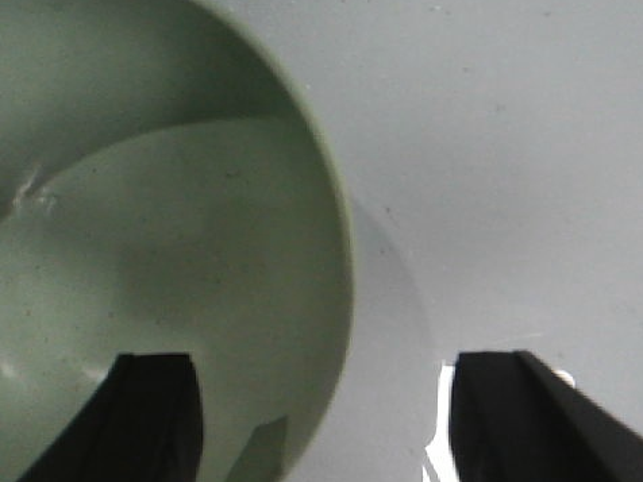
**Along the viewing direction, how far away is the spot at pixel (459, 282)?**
20.0 cm.

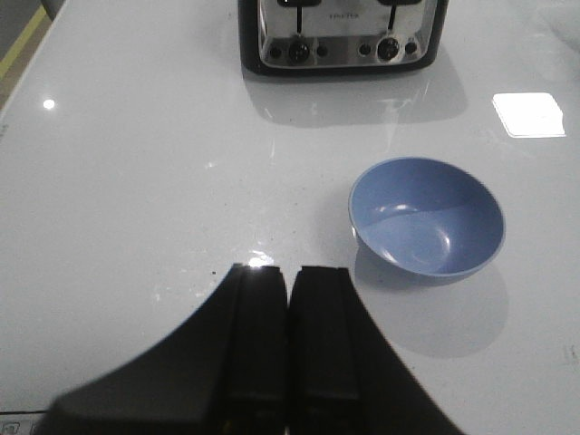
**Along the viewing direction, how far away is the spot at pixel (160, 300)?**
40.1 cm.

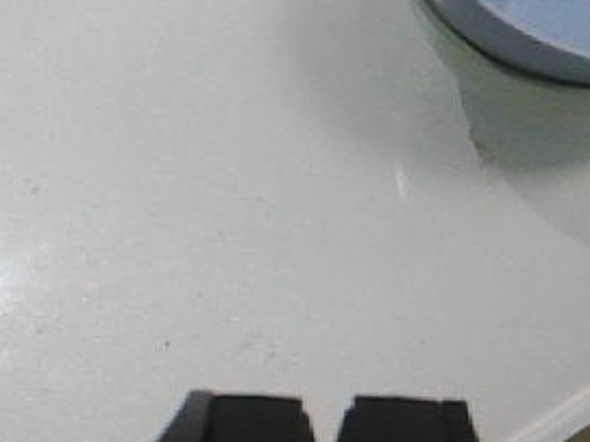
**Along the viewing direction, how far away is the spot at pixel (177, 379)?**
35.2 cm.

